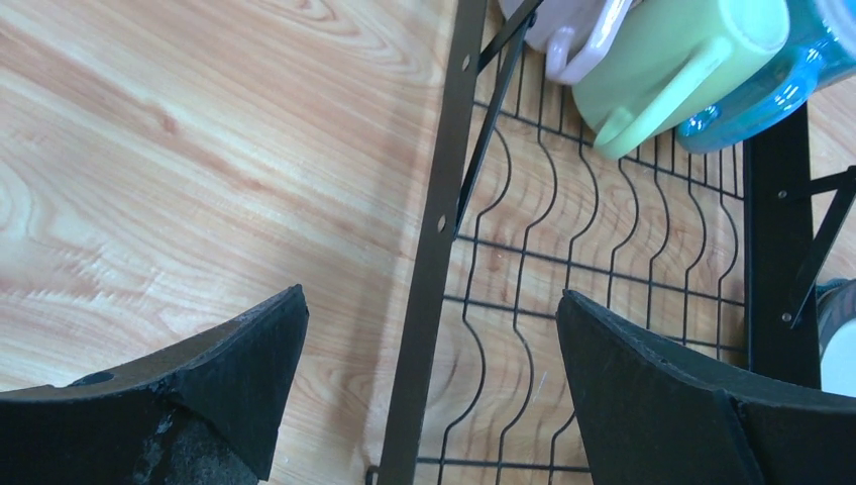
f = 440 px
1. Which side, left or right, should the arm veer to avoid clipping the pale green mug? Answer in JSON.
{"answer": "left"}
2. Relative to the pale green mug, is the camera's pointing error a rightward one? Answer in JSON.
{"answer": "no"}
